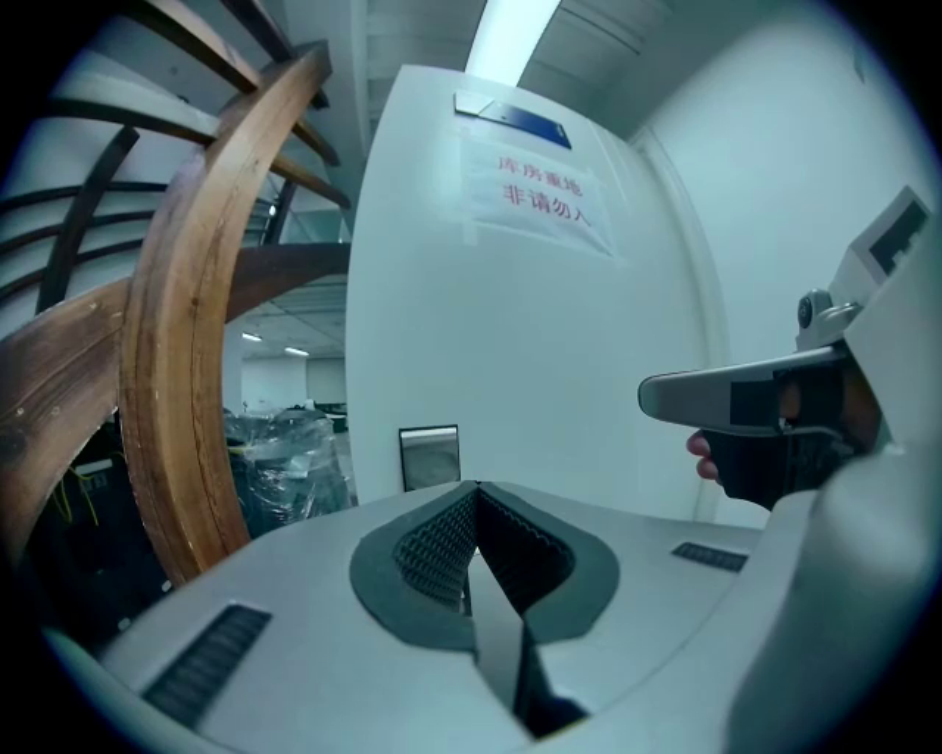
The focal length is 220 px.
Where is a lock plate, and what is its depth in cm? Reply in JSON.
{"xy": [431, 457], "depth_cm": 24.5}
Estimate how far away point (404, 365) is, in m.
0.246
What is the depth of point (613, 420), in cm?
33.7
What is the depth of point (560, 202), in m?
0.326
